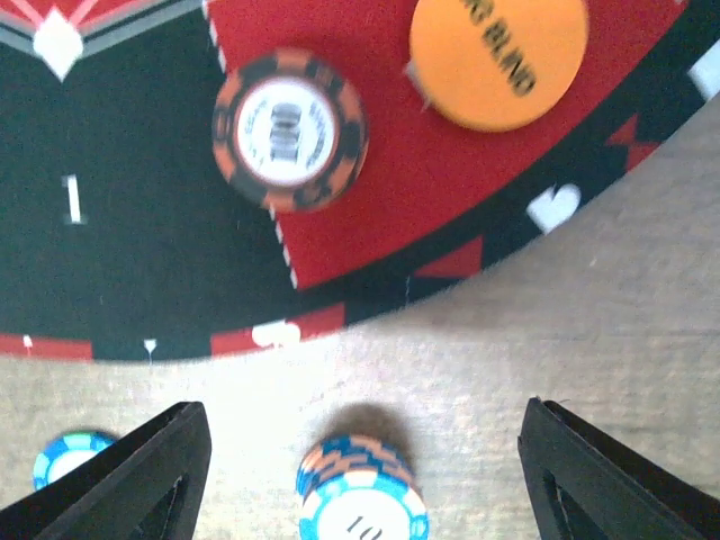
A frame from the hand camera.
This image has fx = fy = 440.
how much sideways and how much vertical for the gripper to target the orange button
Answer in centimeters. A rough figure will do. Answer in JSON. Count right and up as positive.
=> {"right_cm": 4, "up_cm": 7}
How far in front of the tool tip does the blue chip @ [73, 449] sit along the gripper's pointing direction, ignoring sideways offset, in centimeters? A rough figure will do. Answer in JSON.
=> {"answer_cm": 4}
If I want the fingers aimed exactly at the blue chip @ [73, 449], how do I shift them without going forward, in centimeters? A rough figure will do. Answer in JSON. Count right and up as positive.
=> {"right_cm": -10, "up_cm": -5}
